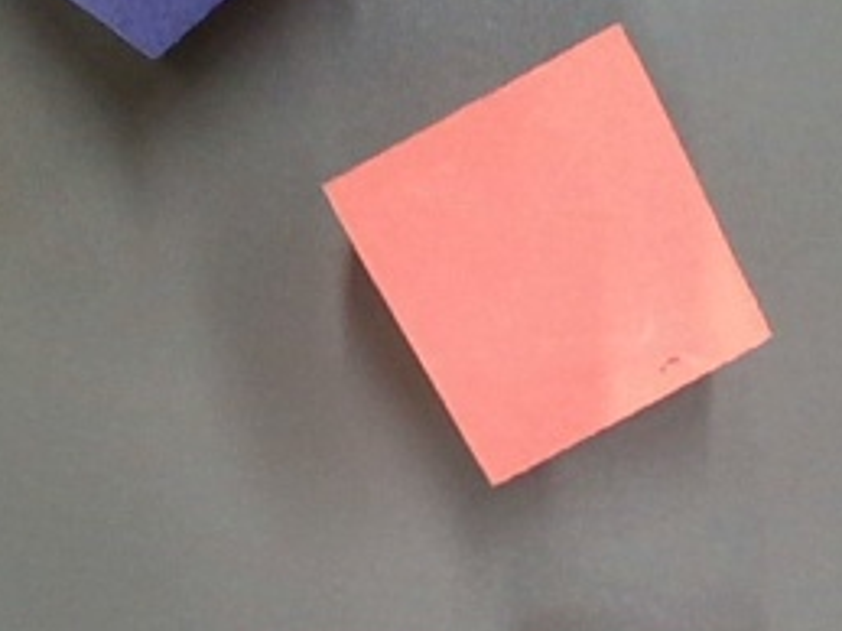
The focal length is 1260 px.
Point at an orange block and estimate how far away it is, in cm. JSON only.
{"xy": [538, 239], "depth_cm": 22.4}
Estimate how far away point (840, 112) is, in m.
0.28
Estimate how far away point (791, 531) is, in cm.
29.8
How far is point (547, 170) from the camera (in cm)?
22.2
